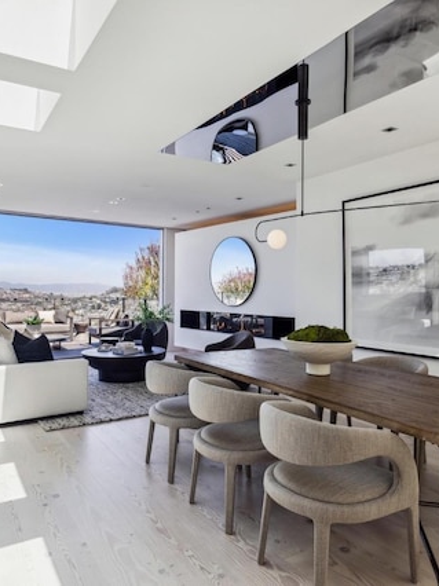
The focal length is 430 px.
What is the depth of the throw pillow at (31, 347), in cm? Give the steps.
Edges: (16, 356), (51, 346)
Actual size: about 37.6 cm
Size in pixels = sqrt((51 - 16)^2 + (356 - 346)^2) = 36 px
Distance from the camera = focal length * actual size / size in pixels = 430 * 37.6 / 36 = 449.1 cm
